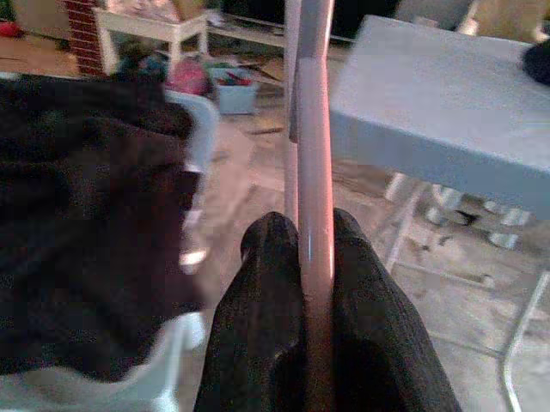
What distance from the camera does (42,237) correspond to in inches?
9.96

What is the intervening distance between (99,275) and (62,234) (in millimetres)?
43

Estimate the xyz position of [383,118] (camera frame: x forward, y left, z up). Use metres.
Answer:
(0.299, -0.096, 0.071)

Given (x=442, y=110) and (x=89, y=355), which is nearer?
(x=89, y=355)

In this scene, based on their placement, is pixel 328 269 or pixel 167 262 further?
pixel 167 262

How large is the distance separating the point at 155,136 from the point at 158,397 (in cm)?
40.5

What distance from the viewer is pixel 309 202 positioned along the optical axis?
70 mm

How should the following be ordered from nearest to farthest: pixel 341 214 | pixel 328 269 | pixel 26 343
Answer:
pixel 328 269
pixel 341 214
pixel 26 343

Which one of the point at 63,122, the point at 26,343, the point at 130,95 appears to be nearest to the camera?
the point at 26,343

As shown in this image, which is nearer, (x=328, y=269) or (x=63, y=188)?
(x=328, y=269)

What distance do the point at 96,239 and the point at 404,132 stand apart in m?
0.27

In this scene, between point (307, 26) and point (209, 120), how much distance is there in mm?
475

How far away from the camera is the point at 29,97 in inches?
14.89

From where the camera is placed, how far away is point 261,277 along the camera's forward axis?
65 millimetres

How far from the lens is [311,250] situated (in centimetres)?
6.6

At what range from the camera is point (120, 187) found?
31.6 centimetres

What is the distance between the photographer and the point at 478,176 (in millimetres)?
285

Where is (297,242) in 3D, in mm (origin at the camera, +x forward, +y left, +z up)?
(75, -5, -9)

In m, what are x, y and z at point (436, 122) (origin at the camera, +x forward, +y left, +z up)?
(0.312, -0.148, 0.071)

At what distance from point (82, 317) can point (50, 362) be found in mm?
40

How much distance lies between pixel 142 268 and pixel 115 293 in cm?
2.9

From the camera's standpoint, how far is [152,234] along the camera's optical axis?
315 mm

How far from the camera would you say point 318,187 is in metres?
0.07
